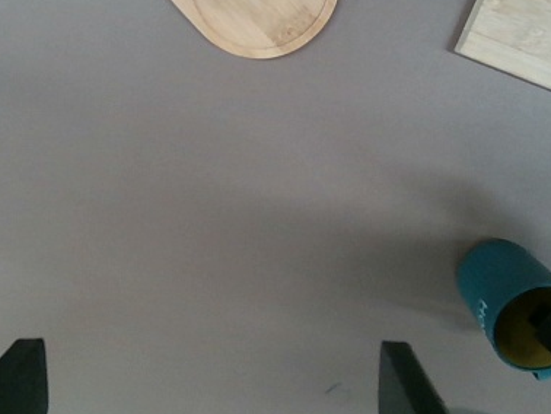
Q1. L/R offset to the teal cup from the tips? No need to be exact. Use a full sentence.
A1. With respect to the gripper tips, the lateral displacement of the teal cup is 9 inches to the right.

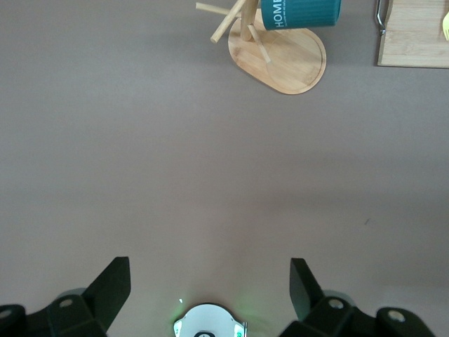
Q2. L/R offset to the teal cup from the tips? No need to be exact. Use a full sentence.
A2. With respect to the gripper tips, the lateral displacement of the teal cup is 3 inches to the right.

